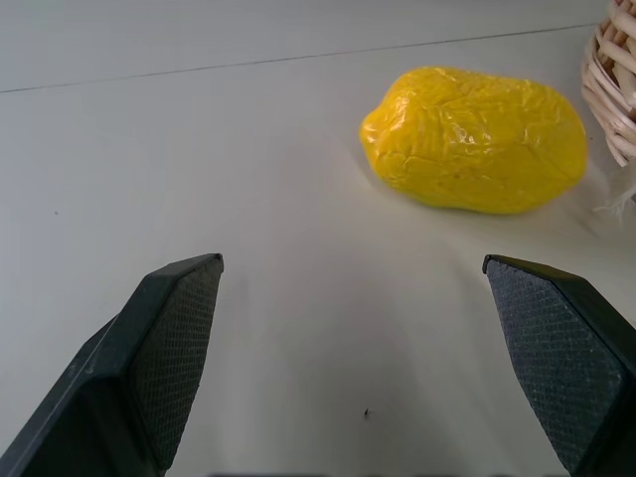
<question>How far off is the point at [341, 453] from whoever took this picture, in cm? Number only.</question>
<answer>9.8</answer>
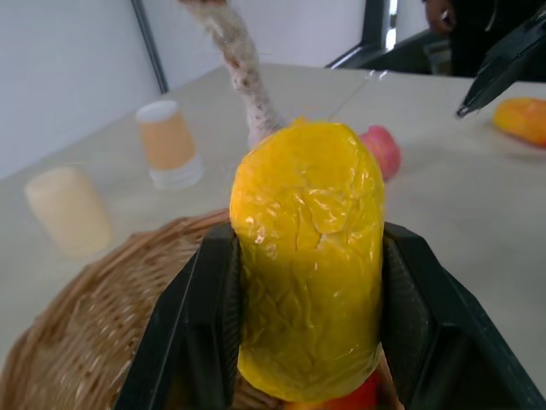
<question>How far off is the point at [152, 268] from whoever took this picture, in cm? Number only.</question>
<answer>22.3</answer>
